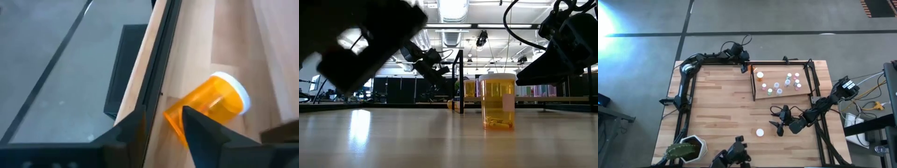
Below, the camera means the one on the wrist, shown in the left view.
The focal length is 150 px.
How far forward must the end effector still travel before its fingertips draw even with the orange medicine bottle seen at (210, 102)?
~1.3 cm
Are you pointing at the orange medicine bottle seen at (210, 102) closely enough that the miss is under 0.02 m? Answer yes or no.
no
